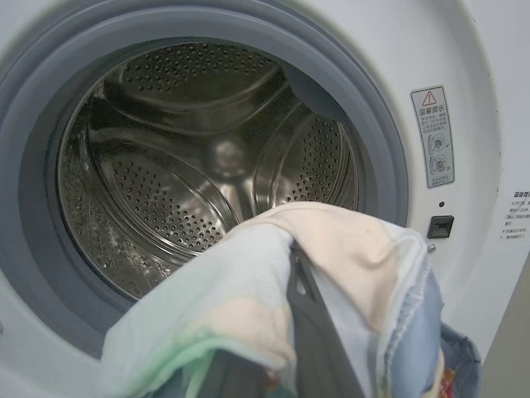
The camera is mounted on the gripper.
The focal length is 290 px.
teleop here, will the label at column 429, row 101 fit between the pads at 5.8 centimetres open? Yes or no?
Yes.
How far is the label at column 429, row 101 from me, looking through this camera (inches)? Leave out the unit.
9.0
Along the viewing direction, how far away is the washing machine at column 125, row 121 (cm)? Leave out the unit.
51.6
